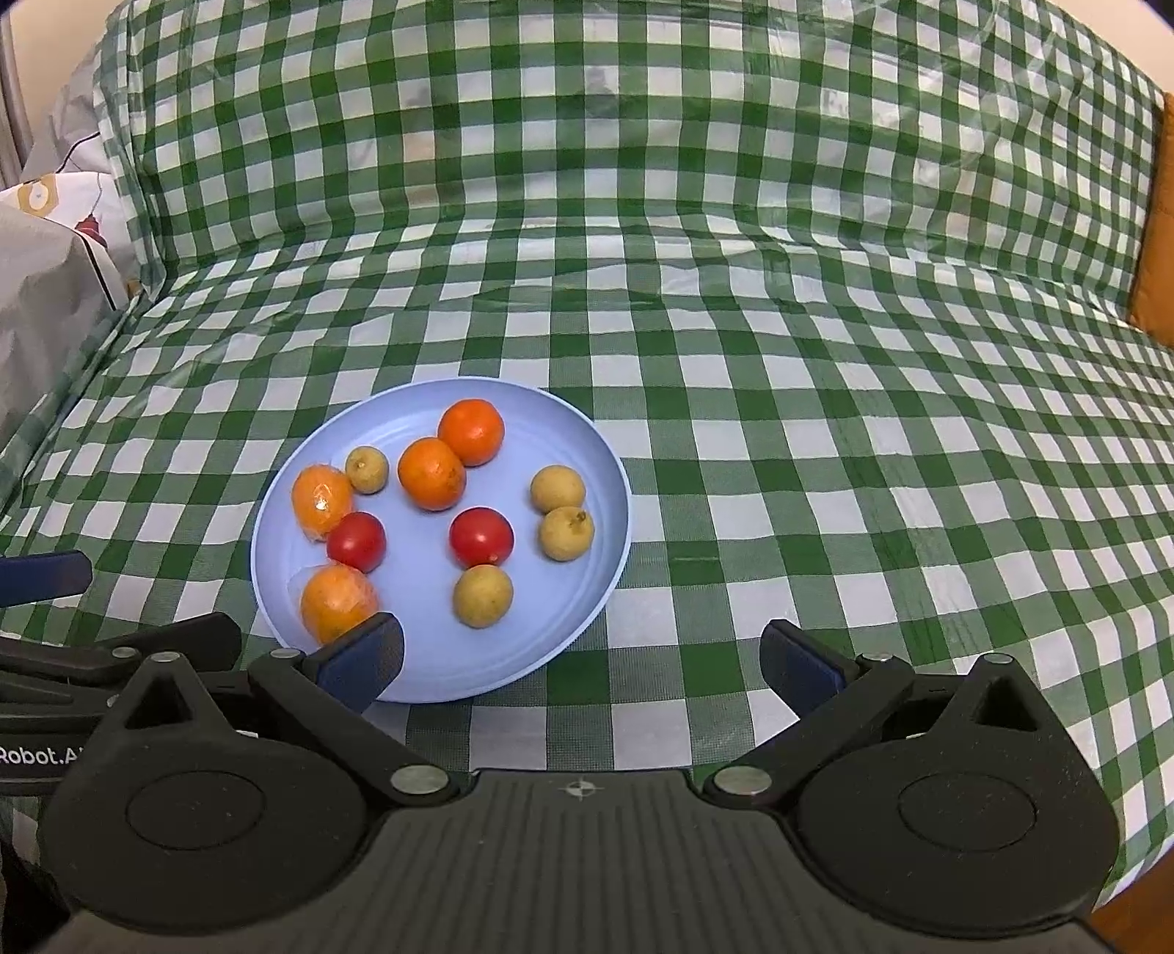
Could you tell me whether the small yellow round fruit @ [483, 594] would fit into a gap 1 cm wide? no
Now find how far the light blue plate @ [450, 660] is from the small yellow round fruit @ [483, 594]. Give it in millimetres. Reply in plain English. Straight-line distance, the small yellow round fruit @ [483, 594] to the light blue plate @ [450, 660]: 36 mm.
